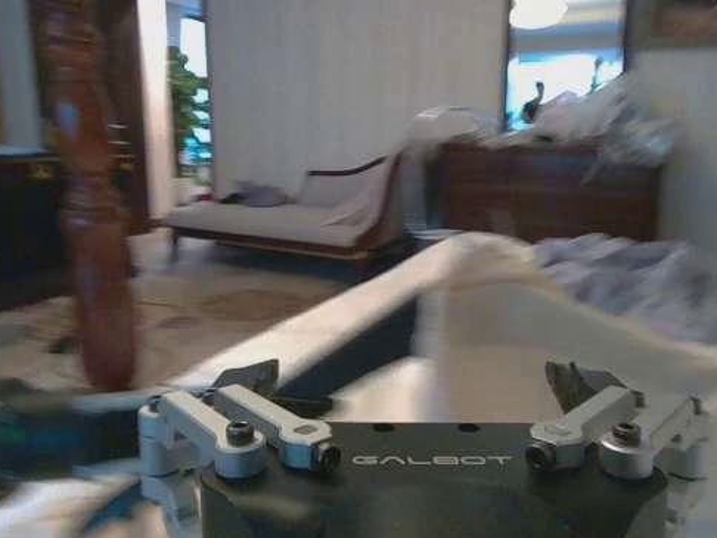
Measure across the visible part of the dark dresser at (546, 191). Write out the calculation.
Real size: about 114.0 cm
Opposite edges: (439, 190), (658, 194)
Size in pixels = sqrt((658 - 439)^2 + (194 - 190)^2) = 219 px
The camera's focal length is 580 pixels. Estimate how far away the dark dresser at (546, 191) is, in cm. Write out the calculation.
Distance = focal length * real size / size in pixels = 580 * 114.0 / 219 = 301.9 cm
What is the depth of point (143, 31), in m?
4.902
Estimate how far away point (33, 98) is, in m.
4.391
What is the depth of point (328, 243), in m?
3.406
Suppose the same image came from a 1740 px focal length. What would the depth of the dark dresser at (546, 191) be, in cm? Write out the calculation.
Distance = focal length * real size / size in pixels = 1740 * 114.0 / 219 = 905.8 cm
